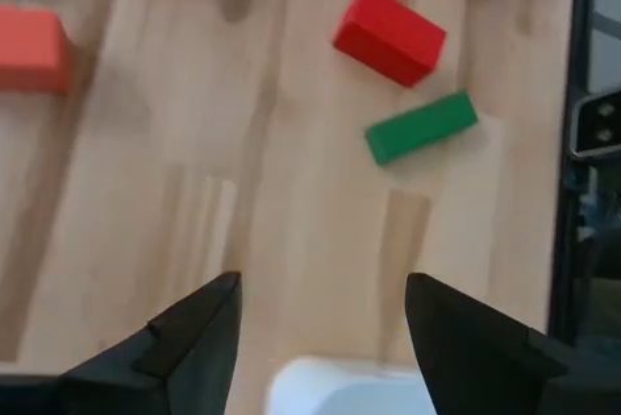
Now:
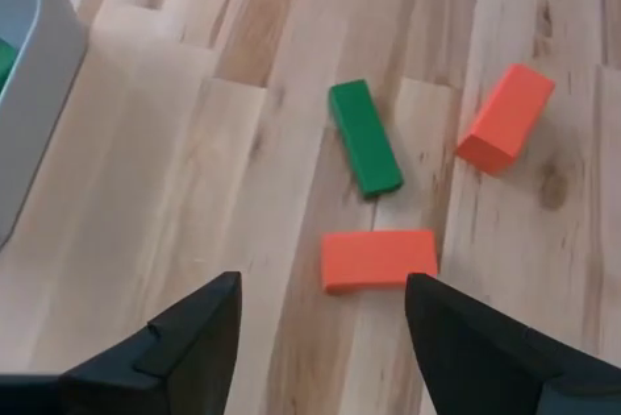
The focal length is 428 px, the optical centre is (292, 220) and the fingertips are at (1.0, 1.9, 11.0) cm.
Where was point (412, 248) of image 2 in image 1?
[30, 33]
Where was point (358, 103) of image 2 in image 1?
out of view
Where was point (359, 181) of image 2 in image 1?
out of view
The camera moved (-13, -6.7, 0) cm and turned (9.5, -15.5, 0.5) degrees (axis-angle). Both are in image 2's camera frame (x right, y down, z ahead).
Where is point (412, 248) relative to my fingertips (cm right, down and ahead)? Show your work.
Match in image 1: (30, 33)
Lens distortion: small
With the camera's turn undone = (30, 33) rotated by (-9.5, 15.5, -0.5) degrees = (177, 130)
Shift in x = 177 - 412 = -235 px
Pixels from centre = 177 - 292 = -115 px
Depth = (focal length * move right - pixels from centre * move ahead) / shift = (428 * (-13) - (-115) * 0) / (-235) = (-5564 - 0) / (-235) = -5564 / (-235) = 23.7 cm
Right of the camera = (x - centre x) * depth / focal length = (412 - 292) * 23.7 / 428 = 6.6 cm
Down from the camera = (y - centre y) * depth / focal length = (248 - 220) * 23.7 / 428 = 1.6 cm
Offset = (right, down, depth) - fingertips = (6.6, 1.6, 23.7) - (1.0, 1.9, 11.0) = (5.6, -0.3, 12.7) cm
Would closing now pinch that exact spot? no
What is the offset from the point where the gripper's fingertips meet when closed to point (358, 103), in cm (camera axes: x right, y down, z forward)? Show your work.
Match in image 1: out of view, so can't triangulate
Estimated depth ~ 27.1 cm
Right of the camera = (x - centre x) * depth / focal length = (358 - 292) * 27.1 / 428 = 4.2 cm
Down from the camera = (y - centre y) * depth / focal length = (103 - 220) * 27.1 / 428 = -7.4 cm
Offset = (right, down, depth) - fingertips = (4.2, -7.4, 27.1) - (1.0, 1.9, 11.0) = (3.2, -9.3, 16.1) cm
Would closing now pinch that exact spot? no
